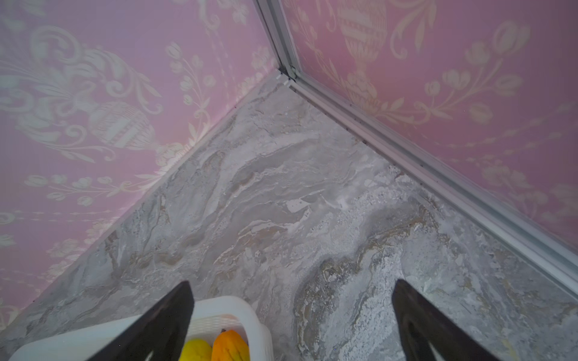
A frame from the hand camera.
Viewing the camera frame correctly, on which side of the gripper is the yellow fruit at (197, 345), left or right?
left
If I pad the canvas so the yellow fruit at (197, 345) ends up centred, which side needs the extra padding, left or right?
left
